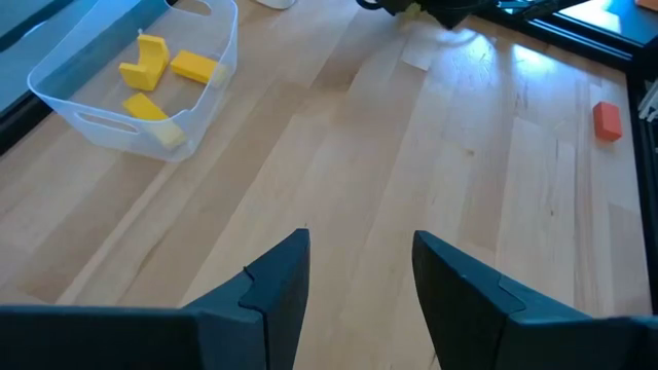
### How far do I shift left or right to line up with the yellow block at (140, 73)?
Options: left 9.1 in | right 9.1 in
left 9.1 in

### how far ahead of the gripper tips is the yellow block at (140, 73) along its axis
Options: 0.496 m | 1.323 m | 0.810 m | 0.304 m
0.304 m

